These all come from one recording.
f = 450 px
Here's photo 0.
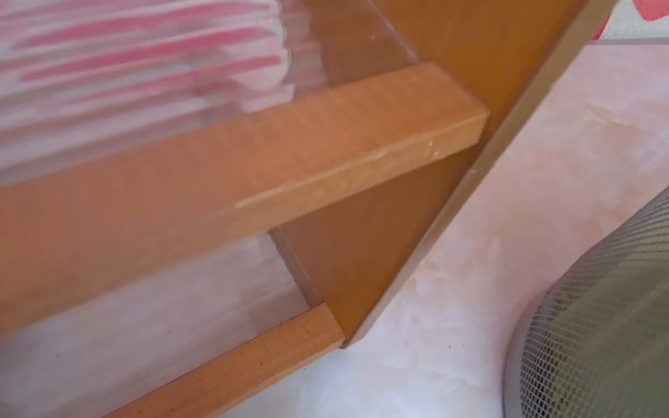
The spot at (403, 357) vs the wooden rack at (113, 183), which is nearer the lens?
The wooden rack at (113, 183).
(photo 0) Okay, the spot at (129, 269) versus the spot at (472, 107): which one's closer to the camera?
The spot at (129, 269).
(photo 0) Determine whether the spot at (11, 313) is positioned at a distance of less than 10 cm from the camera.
Yep.
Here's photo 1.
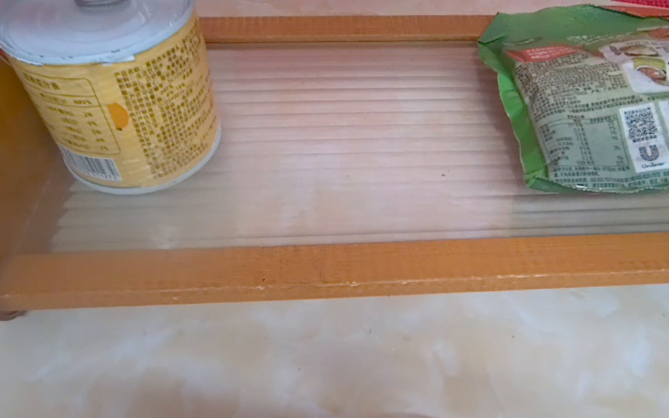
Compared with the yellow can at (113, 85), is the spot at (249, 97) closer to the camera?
Nope.
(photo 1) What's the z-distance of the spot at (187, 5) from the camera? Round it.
~18 cm.
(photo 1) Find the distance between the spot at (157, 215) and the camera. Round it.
~21 cm.
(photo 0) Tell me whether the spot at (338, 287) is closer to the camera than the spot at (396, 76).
Nope.
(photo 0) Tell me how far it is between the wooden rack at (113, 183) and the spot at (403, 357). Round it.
~19 cm.
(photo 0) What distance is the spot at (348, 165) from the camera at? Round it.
~8 cm.
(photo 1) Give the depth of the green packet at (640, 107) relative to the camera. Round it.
~21 cm.
